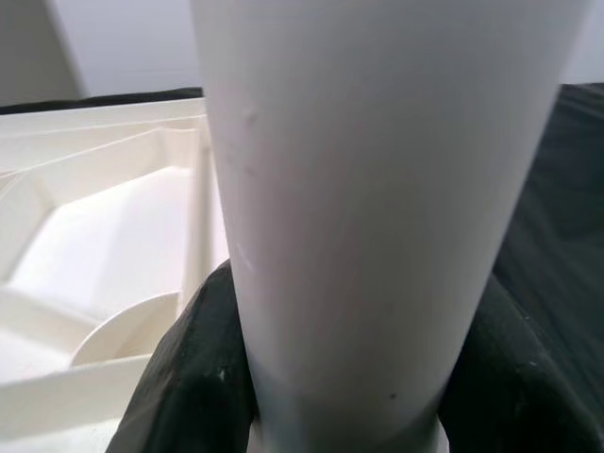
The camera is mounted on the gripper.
Input: What distance is the spot at pixel x=338, y=437 from the camera at in meters?
Output: 0.060 m.
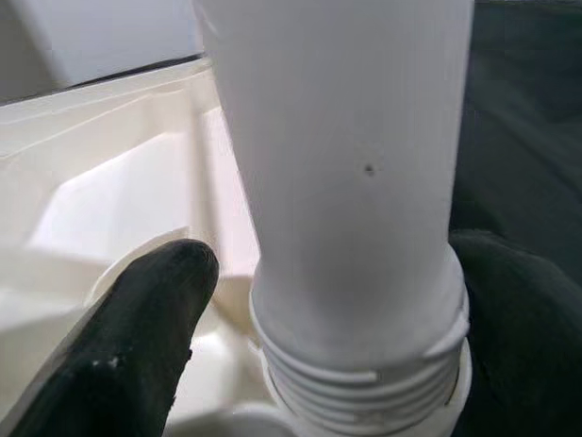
Input: What distance is the spot at pixel x=132, y=316 from the camera at in meters?
Output: 0.062 m.
